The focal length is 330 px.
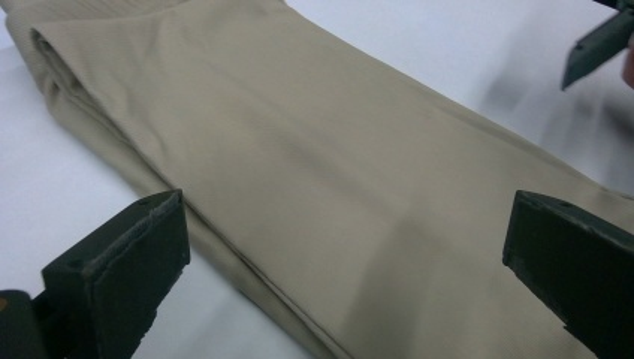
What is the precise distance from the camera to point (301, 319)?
11.7 centimetres

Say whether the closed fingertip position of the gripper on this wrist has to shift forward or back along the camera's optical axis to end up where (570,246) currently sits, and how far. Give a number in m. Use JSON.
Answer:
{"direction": "back", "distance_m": 0.044}

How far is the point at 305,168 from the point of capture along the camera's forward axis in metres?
0.157

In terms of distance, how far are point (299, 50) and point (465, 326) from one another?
18.0 cm

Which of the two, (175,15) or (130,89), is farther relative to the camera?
(175,15)

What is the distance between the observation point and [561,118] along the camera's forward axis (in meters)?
0.222

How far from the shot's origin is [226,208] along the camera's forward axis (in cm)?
13.8

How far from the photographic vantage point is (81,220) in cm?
13.1

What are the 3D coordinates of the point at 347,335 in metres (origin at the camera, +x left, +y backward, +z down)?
(-0.011, -0.115, 0.055)

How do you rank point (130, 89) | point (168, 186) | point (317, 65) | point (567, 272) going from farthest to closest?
point (317, 65) → point (130, 89) → point (168, 186) → point (567, 272)

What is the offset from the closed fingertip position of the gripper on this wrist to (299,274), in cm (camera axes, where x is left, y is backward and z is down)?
(1.6, -1.2, 2.9)

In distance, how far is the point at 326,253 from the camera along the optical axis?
13.3cm

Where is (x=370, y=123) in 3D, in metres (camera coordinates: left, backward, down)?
(-0.030, -0.183, -0.032)

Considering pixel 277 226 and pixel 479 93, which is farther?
pixel 479 93

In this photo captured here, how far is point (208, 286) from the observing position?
124 mm

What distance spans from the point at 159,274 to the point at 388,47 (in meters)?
0.224

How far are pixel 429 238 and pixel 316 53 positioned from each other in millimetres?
139

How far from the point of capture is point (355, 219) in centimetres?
14.5

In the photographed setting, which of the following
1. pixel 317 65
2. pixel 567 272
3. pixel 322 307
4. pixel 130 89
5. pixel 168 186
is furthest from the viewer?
pixel 317 65

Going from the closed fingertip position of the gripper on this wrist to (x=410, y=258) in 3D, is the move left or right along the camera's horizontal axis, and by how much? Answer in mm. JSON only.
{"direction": "right", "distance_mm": 30}

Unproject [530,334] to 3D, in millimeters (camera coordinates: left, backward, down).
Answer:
(-83, -125, 60)

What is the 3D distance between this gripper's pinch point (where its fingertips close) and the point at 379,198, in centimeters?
4.5

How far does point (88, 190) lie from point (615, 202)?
0.861ft

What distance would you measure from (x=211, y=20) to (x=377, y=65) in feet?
0.374

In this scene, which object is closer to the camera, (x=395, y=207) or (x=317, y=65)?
(x=395, y=207)

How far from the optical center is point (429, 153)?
17.7 cm

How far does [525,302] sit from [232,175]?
0.136 metres
